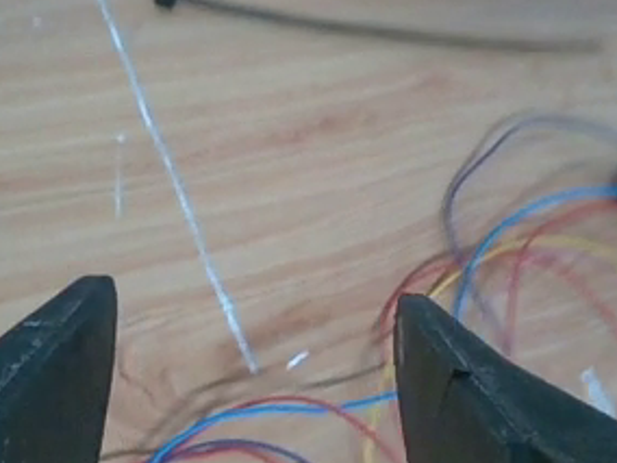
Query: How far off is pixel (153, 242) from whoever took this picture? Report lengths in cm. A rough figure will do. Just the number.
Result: 32
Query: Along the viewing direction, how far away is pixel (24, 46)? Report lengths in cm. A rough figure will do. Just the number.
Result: 31
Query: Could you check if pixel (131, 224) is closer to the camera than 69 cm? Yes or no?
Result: Yes
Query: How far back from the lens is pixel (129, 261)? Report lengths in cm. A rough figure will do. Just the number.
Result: 31
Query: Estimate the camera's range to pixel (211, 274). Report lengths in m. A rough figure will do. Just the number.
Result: 0.33
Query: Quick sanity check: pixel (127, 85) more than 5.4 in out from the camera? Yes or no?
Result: Yes
